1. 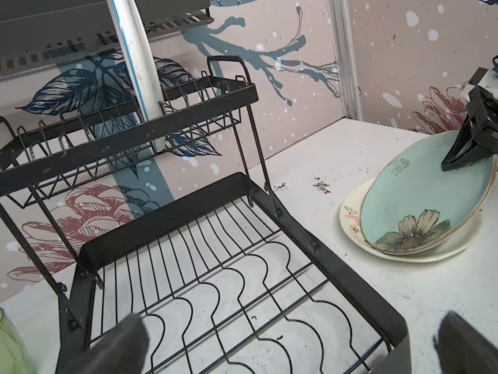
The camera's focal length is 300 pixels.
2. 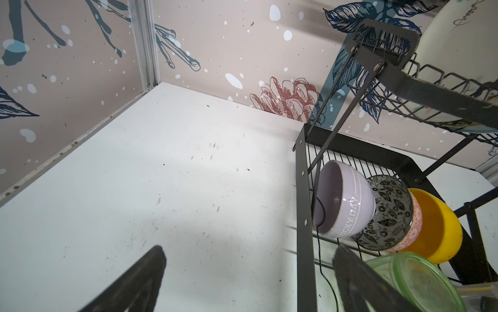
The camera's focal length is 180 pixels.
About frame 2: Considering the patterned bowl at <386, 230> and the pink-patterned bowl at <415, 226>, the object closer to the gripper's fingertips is the pink-patterned bowl.
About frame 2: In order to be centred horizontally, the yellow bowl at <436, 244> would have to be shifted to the left.
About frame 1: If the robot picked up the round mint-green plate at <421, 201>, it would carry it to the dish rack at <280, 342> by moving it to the left in the frame.
